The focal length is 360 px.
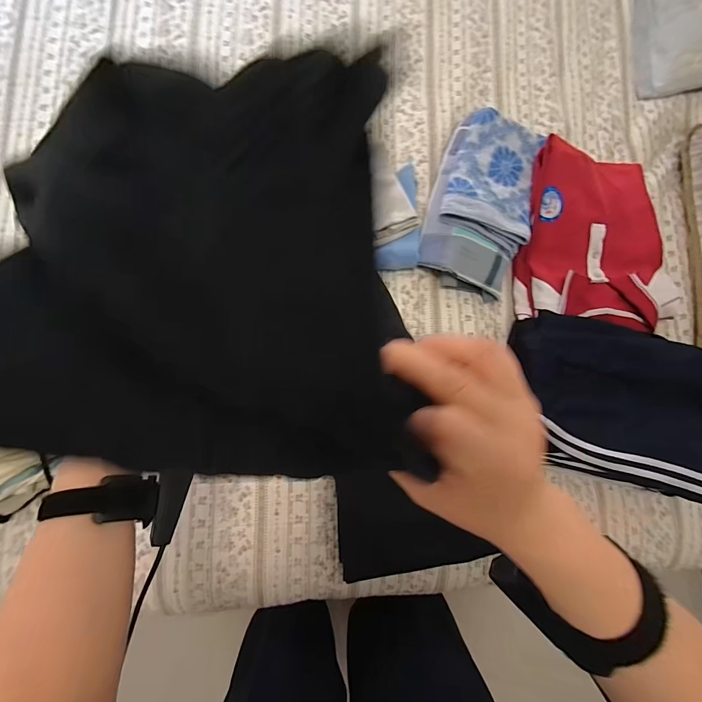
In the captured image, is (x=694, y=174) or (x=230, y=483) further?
(x=694, y=174)

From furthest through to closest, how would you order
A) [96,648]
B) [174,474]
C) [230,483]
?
[230,483] > [174,474] > [96,648]

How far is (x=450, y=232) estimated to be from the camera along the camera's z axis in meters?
0.597

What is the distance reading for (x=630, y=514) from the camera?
2.122 feet

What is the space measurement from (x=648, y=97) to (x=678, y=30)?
13.8 cm

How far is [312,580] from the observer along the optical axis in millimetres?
559

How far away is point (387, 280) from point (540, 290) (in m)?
0.271

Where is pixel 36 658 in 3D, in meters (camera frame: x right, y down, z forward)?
(-0.199, 0.195, 0.226)

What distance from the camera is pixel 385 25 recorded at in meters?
0.713

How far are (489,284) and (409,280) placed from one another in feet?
0.451

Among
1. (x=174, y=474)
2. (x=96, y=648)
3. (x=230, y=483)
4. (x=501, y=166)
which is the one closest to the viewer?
(x=96, y=648)

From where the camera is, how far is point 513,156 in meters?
0.643

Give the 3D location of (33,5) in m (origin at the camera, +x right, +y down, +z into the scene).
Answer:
(-0.575, -0.627, 0.647)

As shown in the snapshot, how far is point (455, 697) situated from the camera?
48.5cm

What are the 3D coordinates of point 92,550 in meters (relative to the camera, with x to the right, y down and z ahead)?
(-0.197, 0.152, 0.271)

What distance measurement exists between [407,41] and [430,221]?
39.7 cm

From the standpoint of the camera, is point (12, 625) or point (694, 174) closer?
point (12, 625)

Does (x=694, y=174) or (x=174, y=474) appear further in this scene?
(x=694, y=174)

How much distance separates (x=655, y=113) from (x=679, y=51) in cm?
12.4

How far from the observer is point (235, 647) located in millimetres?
735

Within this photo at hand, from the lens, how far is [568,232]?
25.23 inches

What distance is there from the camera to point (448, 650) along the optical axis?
1.782 ft

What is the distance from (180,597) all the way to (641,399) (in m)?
0.796
